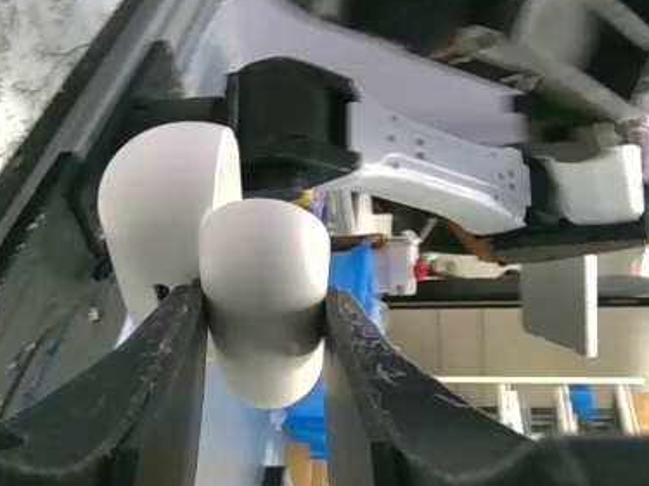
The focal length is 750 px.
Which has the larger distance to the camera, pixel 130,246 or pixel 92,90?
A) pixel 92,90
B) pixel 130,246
A
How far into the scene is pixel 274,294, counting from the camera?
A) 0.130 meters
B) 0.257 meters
A
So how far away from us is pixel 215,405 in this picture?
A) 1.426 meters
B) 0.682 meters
B
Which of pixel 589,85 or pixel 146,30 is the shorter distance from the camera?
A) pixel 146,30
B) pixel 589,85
B
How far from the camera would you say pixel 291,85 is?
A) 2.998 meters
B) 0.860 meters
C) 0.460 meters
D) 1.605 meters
C
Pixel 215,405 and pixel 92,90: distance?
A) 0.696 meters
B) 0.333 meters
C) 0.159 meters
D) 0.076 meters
B
